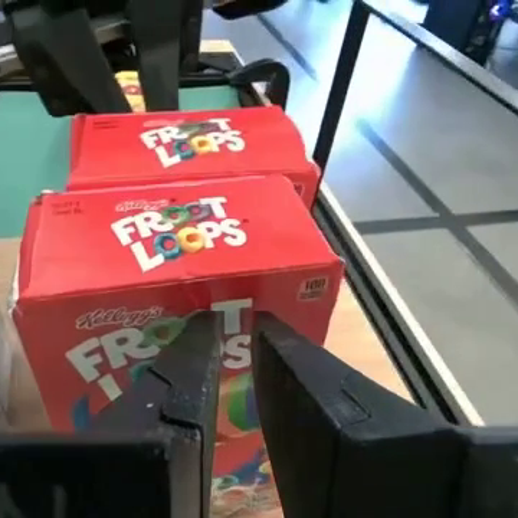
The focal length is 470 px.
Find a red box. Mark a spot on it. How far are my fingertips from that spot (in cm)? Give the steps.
Where the fingertips would meet: pixel (244, 336), depth ≈ 10.9 cm
Red box: pixel (161, 146), depth ≈ 13.5 cm
Ahead = object depth - fingertip depth = 13.5 - 10.9 = 2.6 cm
Right of the fingertips ≈ -2.1 cm
Down from the fingertips ≈ -5.0 cm
Straight-line distance = √(ahead² + right² + down²) = √(2.6² + (-2.1)² + (-5.0)²) = 6.0 cm
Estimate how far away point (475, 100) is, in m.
2.629
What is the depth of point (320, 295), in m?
0.109
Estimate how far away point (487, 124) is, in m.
2.404
